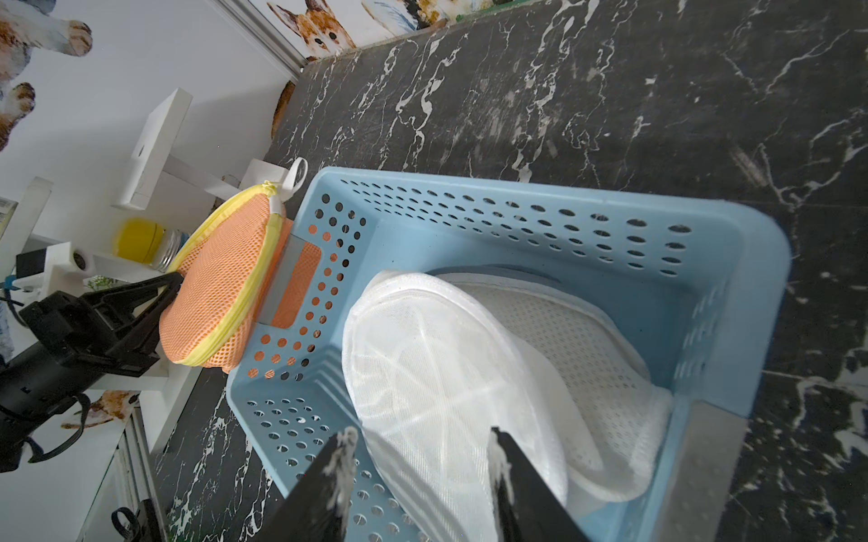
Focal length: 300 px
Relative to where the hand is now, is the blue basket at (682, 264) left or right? right
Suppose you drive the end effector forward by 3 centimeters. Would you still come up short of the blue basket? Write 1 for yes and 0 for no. 1
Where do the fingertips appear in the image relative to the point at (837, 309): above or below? below
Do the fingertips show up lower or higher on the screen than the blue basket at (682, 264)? lower
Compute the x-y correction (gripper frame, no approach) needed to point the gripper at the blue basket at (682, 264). right by 12.9 centimeters, then up by 2.5 centimeters
